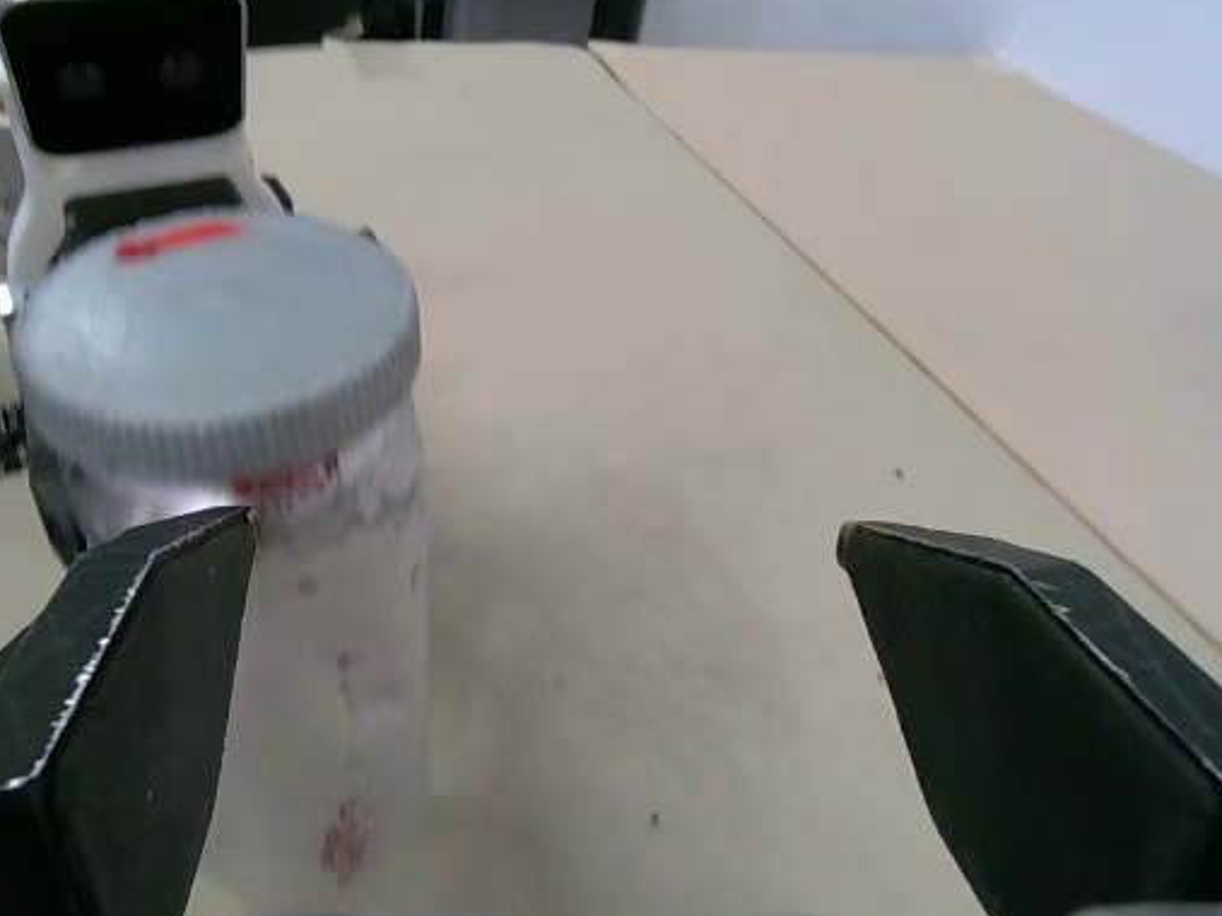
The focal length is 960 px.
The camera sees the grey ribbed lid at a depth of 0.11m.
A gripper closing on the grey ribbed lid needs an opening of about 0.05m.
